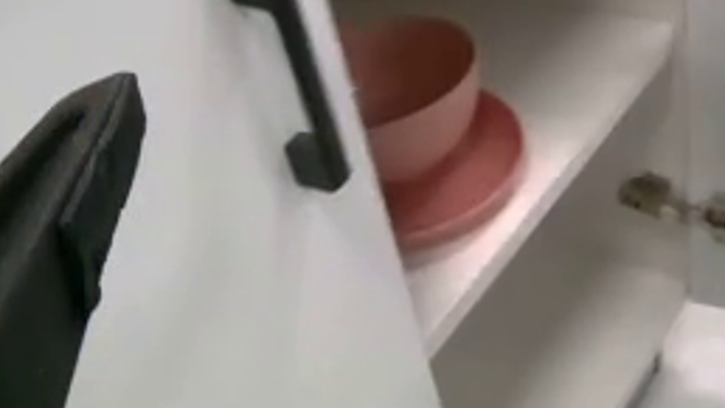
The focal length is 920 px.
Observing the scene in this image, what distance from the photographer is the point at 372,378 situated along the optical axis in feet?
1.355

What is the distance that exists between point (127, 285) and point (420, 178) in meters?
0.309

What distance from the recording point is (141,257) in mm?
296

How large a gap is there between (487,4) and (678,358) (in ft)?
1.443

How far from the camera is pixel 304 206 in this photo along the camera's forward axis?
0.349m

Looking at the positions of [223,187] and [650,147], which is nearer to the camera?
[223,187]

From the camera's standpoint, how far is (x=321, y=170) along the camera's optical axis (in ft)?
1.119

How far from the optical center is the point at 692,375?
939 millimetres

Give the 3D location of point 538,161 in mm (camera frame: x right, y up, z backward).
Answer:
(121, 28, -622)

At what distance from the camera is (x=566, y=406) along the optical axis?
2.625ft

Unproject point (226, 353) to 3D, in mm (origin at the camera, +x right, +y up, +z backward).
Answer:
(-47, -53, -335)

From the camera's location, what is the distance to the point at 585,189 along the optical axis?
0.833m

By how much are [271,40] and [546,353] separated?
594mm

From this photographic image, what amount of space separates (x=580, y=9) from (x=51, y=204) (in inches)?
26.88

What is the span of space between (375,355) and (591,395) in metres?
0.450

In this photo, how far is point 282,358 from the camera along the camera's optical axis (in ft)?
1.180

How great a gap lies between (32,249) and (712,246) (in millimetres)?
779

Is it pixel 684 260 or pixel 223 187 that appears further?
pixel 684 260

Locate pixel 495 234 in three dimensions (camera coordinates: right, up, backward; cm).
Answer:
(8.5, -1.9, -57.1)

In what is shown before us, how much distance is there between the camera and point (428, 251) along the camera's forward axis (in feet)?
1.857
